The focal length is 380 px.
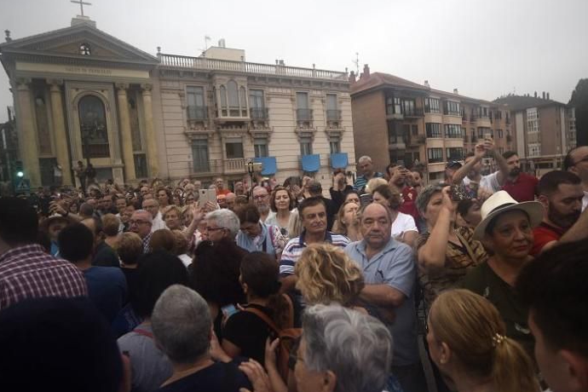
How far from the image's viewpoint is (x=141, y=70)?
93.0 ft

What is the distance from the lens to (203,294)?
295 cm

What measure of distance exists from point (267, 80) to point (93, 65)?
42.8ft

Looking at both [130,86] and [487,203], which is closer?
[487,203]

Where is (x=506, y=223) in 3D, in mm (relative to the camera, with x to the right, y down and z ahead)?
(1473, 191, 2501)

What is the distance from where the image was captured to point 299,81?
34516mm

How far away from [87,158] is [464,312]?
1047 inches

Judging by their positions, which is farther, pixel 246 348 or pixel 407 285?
pixel 407 285

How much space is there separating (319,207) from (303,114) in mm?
31850

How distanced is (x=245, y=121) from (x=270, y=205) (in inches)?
1010

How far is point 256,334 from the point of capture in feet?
7.77

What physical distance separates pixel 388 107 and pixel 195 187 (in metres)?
29.9

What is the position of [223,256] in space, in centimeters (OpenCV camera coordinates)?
(-55, 48, 302)

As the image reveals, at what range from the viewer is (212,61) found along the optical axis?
30865 millimetres

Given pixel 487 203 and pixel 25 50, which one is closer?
pixel 487 203

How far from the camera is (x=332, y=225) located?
19.6 feet

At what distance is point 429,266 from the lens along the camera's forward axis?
2828 mm

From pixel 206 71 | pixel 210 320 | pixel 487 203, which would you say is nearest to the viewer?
pixel 210 320

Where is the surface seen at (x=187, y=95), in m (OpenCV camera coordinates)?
(-8.27, -7.97, 30.36)

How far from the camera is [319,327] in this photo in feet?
5.17

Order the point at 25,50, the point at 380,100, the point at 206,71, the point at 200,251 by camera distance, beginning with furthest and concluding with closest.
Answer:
the point at 380,100
the point at 206,71
the point at 25,50
the point at 200,251

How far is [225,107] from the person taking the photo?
30923 mm

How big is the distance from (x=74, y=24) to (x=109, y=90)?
7.18 metres
